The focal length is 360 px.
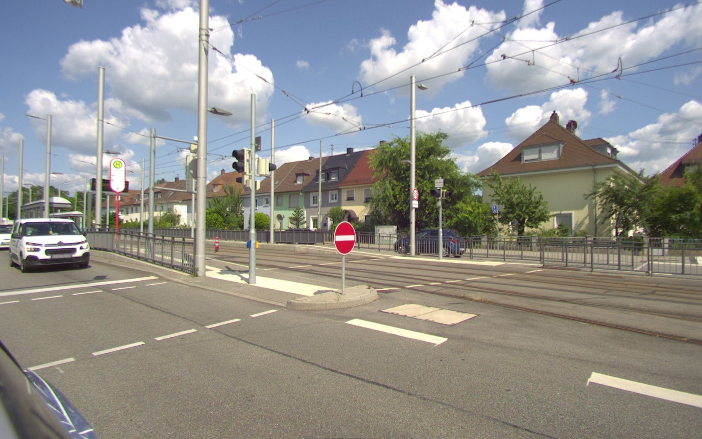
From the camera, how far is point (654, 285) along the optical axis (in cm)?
895

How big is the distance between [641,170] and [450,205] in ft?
40.9

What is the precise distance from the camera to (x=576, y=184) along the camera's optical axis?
27.7m

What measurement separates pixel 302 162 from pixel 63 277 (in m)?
44.1

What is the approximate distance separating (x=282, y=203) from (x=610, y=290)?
4349cm

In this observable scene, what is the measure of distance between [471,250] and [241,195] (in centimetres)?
4966

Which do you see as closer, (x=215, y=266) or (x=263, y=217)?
(x=215, y=266)

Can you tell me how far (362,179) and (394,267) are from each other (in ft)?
94.8

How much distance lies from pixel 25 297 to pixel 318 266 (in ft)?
25.8

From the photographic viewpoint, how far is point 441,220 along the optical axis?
30.2 metres

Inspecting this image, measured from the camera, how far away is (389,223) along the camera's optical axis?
34.0 metres

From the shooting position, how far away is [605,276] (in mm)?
10707

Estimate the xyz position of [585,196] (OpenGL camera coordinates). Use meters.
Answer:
(17.95, 1.56, -27.27)

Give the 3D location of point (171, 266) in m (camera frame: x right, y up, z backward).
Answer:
(-5.22, -1.41, -10.93)

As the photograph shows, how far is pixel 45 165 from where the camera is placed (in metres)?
25.6

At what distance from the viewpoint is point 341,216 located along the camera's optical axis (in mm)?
36561

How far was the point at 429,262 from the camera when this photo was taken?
15.0 metres

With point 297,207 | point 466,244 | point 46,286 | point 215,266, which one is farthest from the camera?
point 297,207

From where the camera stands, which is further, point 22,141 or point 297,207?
point 297,207

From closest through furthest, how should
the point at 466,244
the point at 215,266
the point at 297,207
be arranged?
1. the point at 215,266
2. the point at 466,244
3. the point at 297,207

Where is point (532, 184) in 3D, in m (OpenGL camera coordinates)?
(15.33, 2.71, -29.97)

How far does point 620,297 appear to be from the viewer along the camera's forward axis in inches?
286

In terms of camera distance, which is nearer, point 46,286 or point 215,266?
point 46,286
